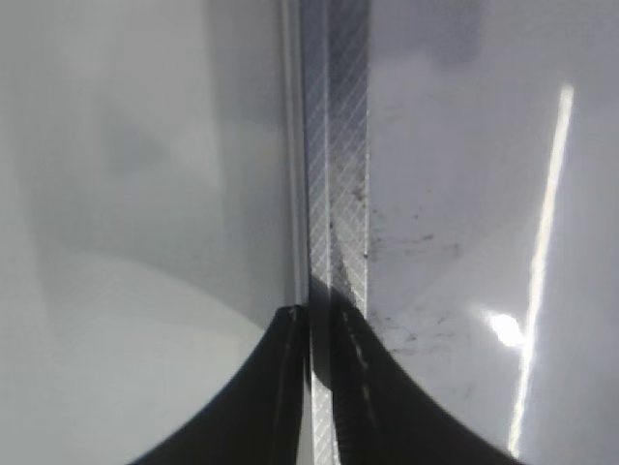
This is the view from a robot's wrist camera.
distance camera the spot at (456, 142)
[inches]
4.3 in
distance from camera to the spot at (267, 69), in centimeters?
9.6 cm
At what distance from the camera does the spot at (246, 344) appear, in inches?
4.7 in
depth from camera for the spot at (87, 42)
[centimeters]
8.8 cm
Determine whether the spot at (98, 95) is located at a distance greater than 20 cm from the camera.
No
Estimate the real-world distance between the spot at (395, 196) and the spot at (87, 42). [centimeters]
6.9 cm
